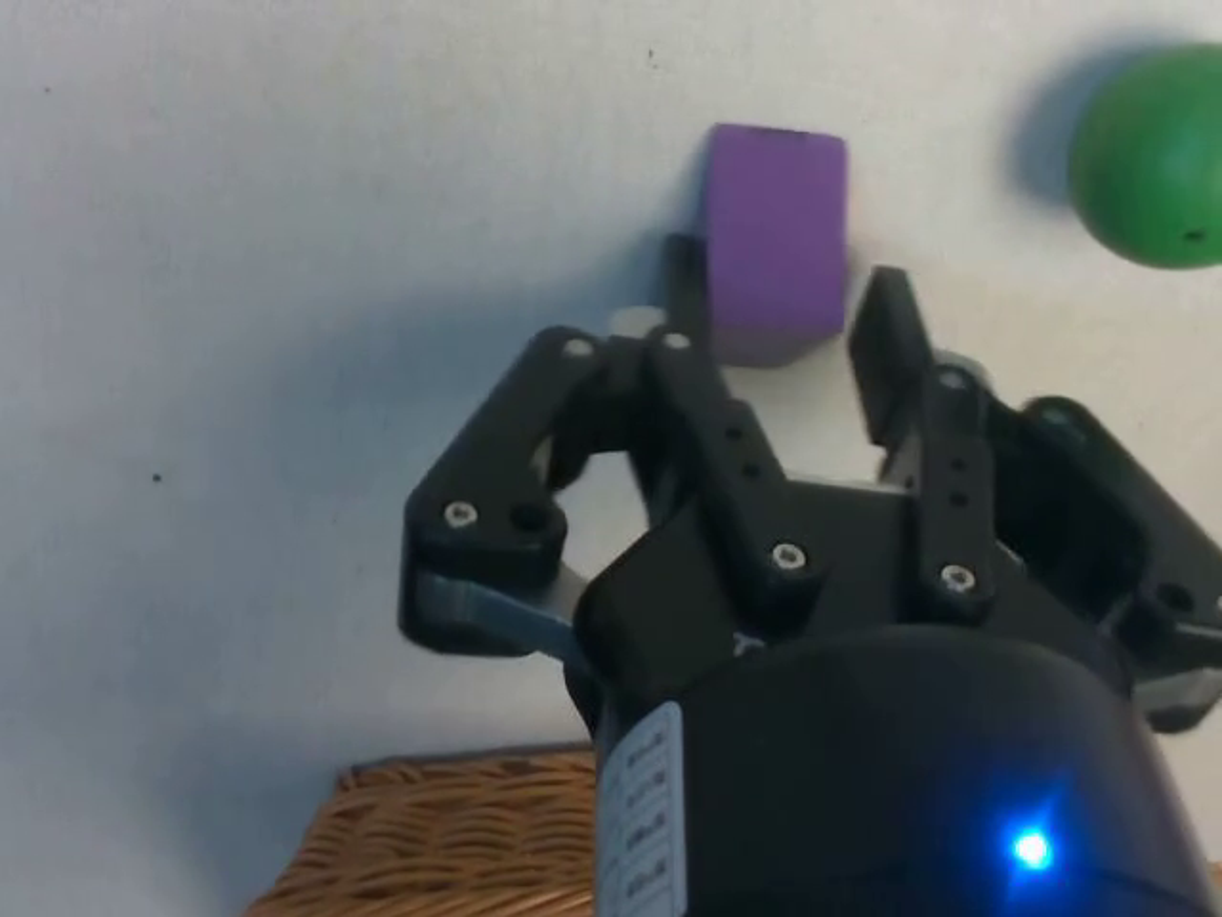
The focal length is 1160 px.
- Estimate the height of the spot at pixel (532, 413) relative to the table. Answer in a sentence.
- Measured up from the table, the spot at pixel (532, 413) is at 8.7 cm.
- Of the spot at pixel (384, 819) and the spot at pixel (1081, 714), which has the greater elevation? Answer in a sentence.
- The one that's higher is the spot at pixel (1081, 714).
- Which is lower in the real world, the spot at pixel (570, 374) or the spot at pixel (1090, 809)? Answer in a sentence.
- Of the spot at pixel (570, 374) and the spot at pixel (1090, 809), the spot at pixel (570, 374) is lower.
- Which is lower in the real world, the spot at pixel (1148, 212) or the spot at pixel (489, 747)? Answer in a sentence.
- The one that's lower is the spot at pixel (489, 747).
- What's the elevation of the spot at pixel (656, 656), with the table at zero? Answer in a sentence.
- Measured up from the table, the spot at pixel (656, 656) is at 13.8 cm.
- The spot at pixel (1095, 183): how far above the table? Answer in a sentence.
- Measured up from the table, the spot at pixel (1095, 183) is at 2.5 cm.
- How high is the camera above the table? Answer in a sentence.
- The camera is 22.2 cm above the table.
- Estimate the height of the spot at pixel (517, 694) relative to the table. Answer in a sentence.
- Relative to the table, the height of the spot at pixel (517, 694) is 0.0 cm.
